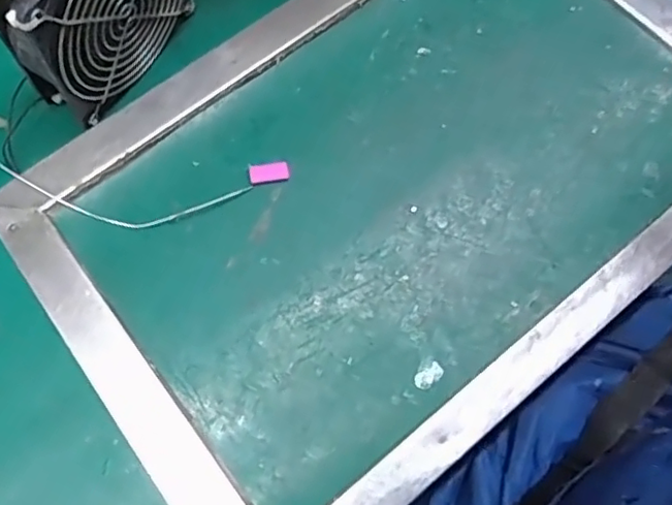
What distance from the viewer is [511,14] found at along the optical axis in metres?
0.450

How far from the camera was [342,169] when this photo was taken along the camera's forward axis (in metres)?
0.410

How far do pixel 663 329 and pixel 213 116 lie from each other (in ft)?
1.215

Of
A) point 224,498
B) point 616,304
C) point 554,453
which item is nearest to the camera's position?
point 224,498

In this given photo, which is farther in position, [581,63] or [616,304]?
[581,63]

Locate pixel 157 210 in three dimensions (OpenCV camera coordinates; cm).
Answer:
(-11.5, -2.7, 39.3)

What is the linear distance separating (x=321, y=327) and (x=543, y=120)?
0.670ft

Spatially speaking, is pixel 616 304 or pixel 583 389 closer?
pixel 616 304

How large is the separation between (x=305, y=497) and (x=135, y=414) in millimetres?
102

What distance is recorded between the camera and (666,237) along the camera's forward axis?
395 millimetres

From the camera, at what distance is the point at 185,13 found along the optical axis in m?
0.426

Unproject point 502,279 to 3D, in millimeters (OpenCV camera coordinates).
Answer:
(98, 15, 391)

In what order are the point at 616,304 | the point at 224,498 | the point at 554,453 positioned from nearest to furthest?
the point at 224,498 → the point at 616,304 → the point at 554,453

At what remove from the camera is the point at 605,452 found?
1.331 ft

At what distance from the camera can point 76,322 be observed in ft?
1.182

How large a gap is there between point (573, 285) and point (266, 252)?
0.185m

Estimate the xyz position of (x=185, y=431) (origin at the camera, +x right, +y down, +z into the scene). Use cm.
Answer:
(-8.4, 9.8, 34.9)

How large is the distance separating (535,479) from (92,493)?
10.84 inches

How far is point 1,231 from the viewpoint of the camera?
1.235 ft

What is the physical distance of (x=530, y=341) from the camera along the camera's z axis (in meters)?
0.372

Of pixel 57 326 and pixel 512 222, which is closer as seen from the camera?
pixel 57 326

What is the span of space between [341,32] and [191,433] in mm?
282

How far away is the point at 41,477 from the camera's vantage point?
1.120 feet
